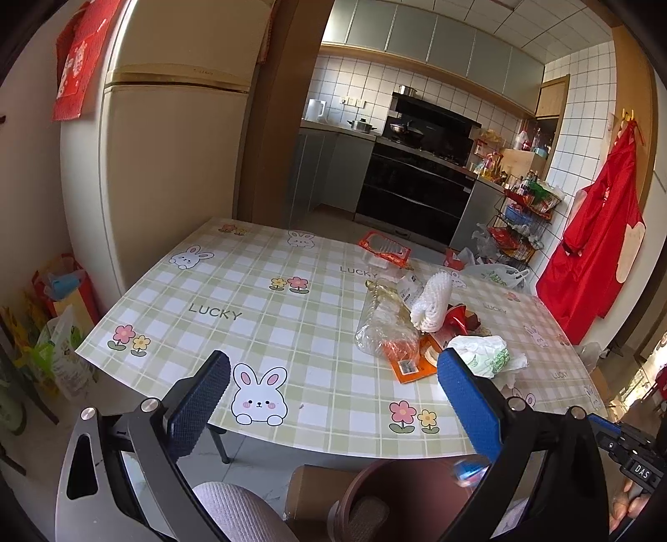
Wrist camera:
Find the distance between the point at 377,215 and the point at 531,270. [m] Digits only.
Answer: 1.398
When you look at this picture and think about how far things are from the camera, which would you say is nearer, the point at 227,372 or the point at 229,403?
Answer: point at 227,372
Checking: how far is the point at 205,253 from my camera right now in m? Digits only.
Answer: 0.535
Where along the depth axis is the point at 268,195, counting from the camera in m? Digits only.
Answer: 0.970
